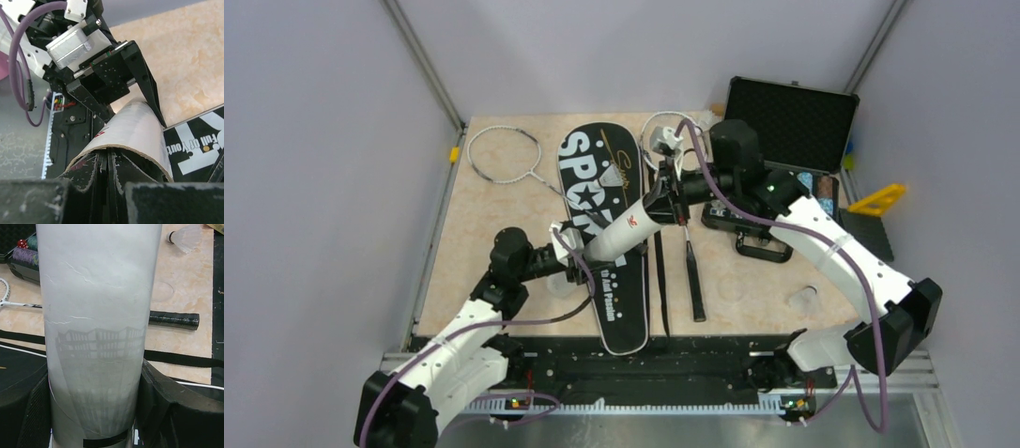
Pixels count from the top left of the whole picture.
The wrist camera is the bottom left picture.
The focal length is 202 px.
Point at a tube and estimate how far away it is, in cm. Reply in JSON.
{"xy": [97, 317], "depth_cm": 8.2}
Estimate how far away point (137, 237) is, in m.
0.076
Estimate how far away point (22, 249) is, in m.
0.488
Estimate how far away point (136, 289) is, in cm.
8.3
